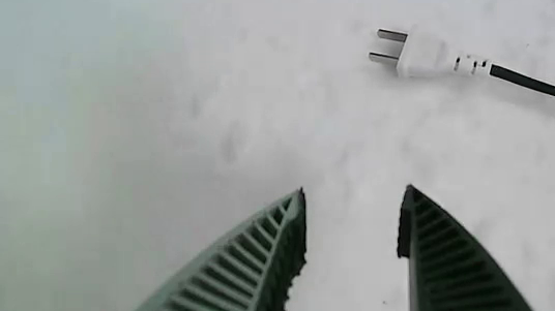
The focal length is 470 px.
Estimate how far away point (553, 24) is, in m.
0.192
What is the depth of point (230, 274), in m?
0.093
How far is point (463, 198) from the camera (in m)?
0.173
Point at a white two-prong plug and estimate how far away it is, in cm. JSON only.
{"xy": [427, 56], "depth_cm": 18.3}
